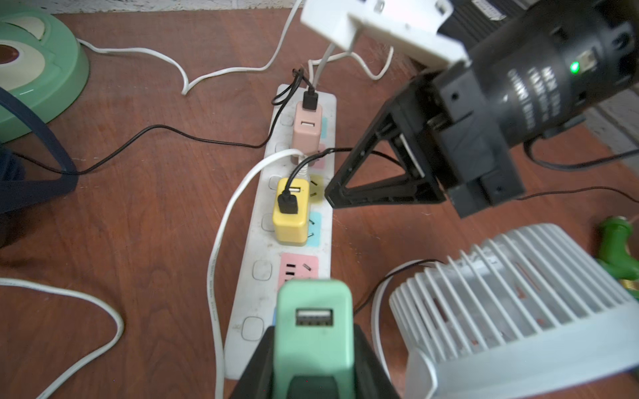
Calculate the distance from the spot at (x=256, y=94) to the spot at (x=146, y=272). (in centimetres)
Around 23.4 centimetres.
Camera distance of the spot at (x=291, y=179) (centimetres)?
It's about 16.5 centimetres away.
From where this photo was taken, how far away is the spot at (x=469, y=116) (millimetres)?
Roughly 100 millimetres from the viewpoint.
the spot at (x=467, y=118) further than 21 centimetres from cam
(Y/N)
N
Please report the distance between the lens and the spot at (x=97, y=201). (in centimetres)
I'd say 21.4 centimetres.
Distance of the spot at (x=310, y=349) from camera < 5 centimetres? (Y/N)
N
